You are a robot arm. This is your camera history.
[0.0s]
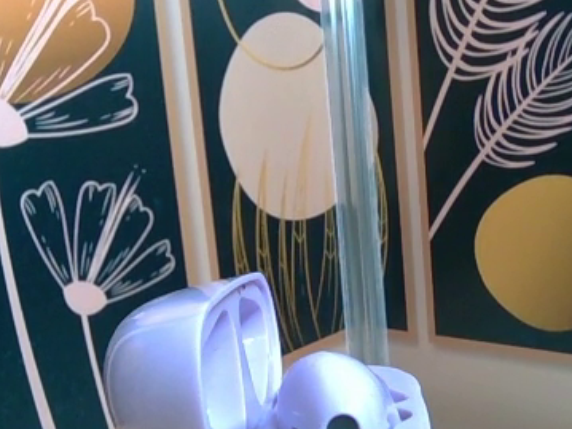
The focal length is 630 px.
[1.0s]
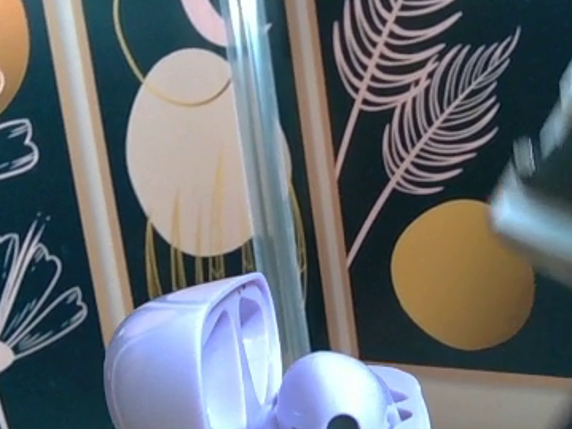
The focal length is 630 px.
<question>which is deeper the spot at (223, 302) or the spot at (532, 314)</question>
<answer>the spot at (532, 314)</answer>
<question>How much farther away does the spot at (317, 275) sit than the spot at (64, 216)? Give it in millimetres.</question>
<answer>213 mm</answer>
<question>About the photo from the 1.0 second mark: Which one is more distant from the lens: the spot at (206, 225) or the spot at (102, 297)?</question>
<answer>the spot at (206, 225)</answer>
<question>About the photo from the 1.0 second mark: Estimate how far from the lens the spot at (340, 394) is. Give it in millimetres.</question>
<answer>62 mm</answer>
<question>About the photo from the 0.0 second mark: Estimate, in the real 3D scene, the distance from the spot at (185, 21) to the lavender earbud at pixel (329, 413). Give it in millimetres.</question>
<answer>655 mm</answer>
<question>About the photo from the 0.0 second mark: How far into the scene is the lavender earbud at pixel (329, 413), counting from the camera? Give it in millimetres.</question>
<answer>61 mm</answer>
